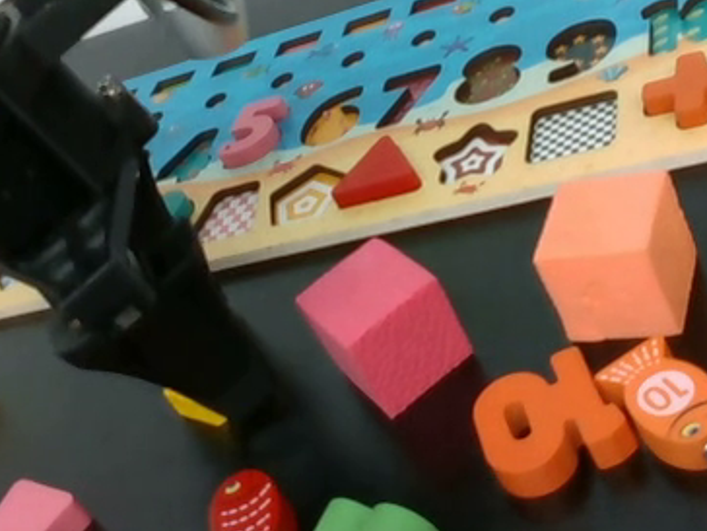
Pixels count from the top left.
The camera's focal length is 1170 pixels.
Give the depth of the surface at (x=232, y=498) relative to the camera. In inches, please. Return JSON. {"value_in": 12.3}
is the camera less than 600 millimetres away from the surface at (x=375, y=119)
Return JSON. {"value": true}
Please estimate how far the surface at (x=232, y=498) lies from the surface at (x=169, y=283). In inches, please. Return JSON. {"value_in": 2.3}
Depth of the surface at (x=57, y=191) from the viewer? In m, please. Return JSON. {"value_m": 0.298}
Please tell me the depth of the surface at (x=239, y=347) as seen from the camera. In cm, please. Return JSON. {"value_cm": 33.6}
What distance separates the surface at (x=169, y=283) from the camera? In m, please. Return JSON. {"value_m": 0.310}
